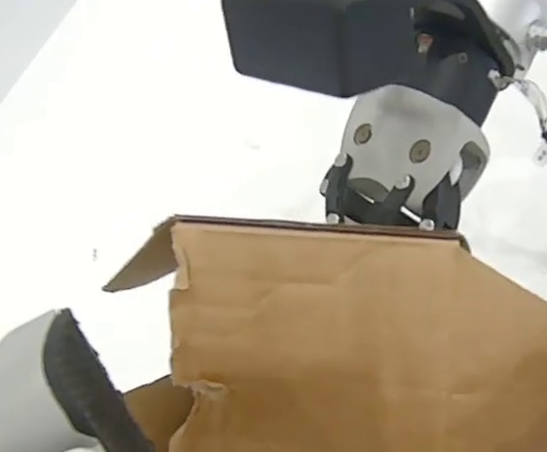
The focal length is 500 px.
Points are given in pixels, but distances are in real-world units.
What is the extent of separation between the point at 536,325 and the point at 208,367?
3.24 inches

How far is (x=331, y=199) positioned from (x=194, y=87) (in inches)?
11.32

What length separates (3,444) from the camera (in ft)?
0.28

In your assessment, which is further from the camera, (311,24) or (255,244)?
(311,24)

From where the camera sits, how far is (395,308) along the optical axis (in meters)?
0.11

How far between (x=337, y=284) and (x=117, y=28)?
52.6cm

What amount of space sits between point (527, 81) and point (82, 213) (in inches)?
13.63

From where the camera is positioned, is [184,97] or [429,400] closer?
[429,400]

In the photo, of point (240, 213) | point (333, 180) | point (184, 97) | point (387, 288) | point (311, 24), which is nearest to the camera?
point (387, 288)

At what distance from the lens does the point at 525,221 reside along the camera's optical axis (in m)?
0.40

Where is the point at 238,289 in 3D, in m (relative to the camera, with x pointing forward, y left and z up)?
(0.123, 0.008, -0.015)

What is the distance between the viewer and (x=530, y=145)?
1.475ft

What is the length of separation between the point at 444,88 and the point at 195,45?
362mm

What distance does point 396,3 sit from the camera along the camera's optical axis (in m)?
0.17

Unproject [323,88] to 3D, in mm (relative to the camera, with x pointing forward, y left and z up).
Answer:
(174, -17, 45)

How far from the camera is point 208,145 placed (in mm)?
475

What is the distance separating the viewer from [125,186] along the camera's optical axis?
1.493 feet

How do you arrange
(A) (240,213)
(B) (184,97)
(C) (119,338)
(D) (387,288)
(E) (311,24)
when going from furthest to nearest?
(B) (184,97) → (A) (240,213) → (C) (119,338) → (E) (311,24) → (D) (387,288)

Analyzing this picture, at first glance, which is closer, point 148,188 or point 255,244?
point 255,244

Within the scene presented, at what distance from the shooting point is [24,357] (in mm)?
97

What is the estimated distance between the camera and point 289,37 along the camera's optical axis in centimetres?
17.7

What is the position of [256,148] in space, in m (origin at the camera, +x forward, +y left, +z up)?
(0.469, 0.013, 0.066)
